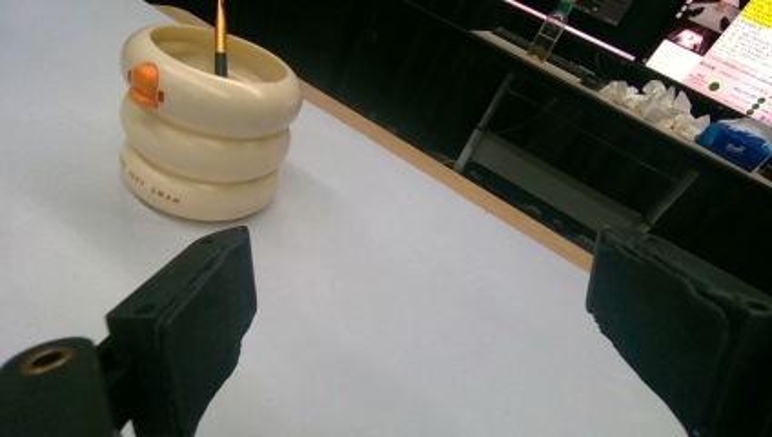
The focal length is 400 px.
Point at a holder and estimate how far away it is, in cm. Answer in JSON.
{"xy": [204, 124], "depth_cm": 21.7}
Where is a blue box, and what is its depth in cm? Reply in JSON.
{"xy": [738, 141], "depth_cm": 110.2}
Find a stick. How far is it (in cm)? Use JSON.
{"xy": [221, 35], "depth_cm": 24.7}
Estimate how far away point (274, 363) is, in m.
0.21
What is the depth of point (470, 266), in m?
0.34
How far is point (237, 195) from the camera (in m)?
0.26
